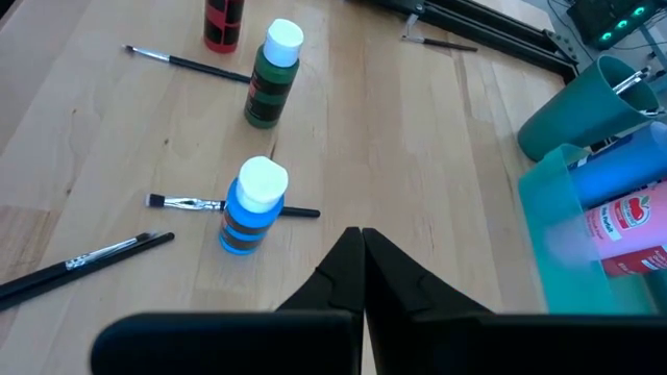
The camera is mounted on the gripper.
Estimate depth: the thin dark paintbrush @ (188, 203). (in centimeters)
26.1

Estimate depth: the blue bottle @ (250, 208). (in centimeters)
18.9

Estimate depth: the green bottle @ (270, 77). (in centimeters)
26.1

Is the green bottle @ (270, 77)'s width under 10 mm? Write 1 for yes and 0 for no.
0

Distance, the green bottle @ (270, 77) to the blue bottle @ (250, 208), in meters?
0.121

